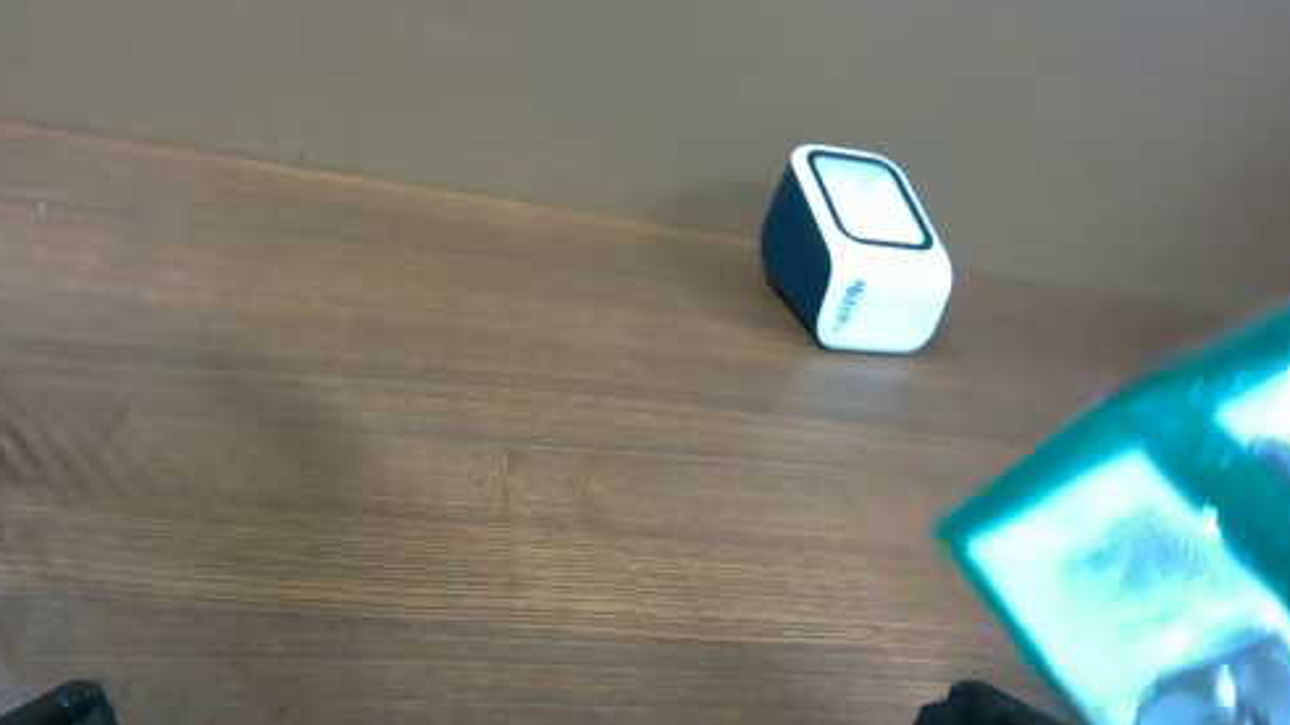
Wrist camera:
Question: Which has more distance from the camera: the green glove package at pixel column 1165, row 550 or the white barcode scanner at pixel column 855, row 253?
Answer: The white barcode scanner

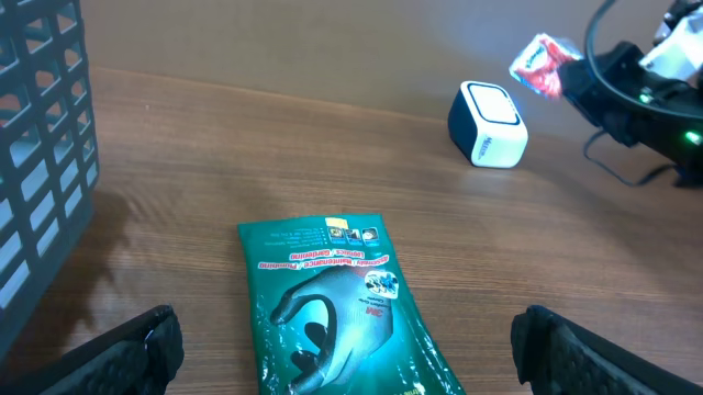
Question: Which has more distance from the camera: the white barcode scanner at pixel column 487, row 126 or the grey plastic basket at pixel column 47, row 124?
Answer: The white barcode scanner

